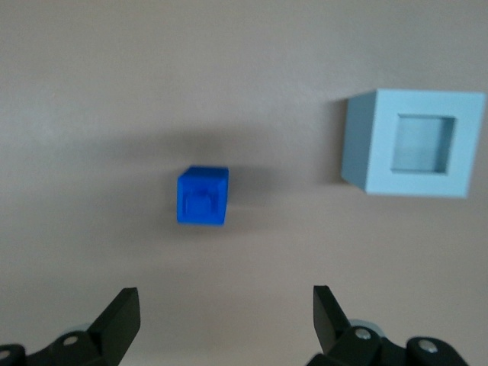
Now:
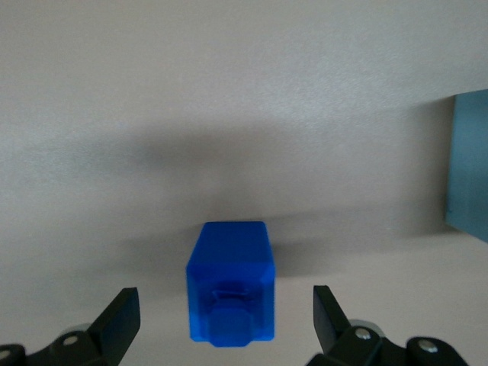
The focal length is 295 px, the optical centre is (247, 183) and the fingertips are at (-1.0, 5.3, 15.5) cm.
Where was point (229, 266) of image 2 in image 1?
[201, 179]
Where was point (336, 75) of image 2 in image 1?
[277, 79]
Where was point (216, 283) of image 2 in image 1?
[193, 187]
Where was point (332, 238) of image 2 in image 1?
[269, 183]
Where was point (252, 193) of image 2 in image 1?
[222, 149]
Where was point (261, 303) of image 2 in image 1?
[217, 200]
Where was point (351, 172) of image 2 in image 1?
[283, 140]
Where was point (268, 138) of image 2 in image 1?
[233, 115]
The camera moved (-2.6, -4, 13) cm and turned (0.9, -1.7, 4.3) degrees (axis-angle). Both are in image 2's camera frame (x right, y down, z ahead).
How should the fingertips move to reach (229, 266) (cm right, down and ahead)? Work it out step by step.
In image 1: (201, 179)
Lens distortion: small
Corrected for the turn = (201, 179) rotated by (-0.9, 1.7, -4.3) degrees = (210, 187)
Disparity in y = 187 - 266 = -79 px
Pixels from centre = 187 - 183 = 4 px
Depth = (focal length * move down - pixels from centre * move ahead) / disparity = (295 * (-4) - 4 * 13) / (-79) = (-1180 - 52) / (-79) = -1232 / (-79) = 15.6 cm
Right of the camera = (x - centre x) * depth / focal length = (229 - 247) * 15.6 / 295 = -1.0 cm
Down from the camera = (y - centre y) * depth / focal length = (266 - 183) * 15.6 / 295 = 4.4 cm
From the fingertips = (right, down, depth) - fingertips = (-1.0, 4.4, 15.6) - (-1.0, 5.3, 15.5) = (0.0, -0.9, 0.1) cm
Between the fingers? yes
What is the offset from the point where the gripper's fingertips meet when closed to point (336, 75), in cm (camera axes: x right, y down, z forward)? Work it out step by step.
In image 1: (277, 79)
Lens distortion: small
Corrected for the turn = (277, 79) rotated by (-0.9, 1.7, -4.3) degrees = (278, 82)
Disparity in x = 278 - 336 = -58 px
Pixels from centre = 278 - 247 = 31 px
Depth = (focal length * move right - pixels from centre * move ahead) / disparity = (295 * (-2.6) - 31 * 13) / (-58) = (-767 - 403) / (-58) = -1170 / (-58) = 20.2 cm
Right of the camera = (x - centre x) * depth / focal length = (336 - 247) * 20.2 / 295 = 6.1 cm
Down from the camera = (y - centre y) * depth / focal length = (75 - 183) * 20.2 / 295 = -7.4 cm
From the fingertips = (right, down, depth) - fingertips = (6.1, -7.4, 20.2) - (-1.0, 5.3, 15.5) = (7.1, -12.7, 4.7) cm
Between the fingers? no
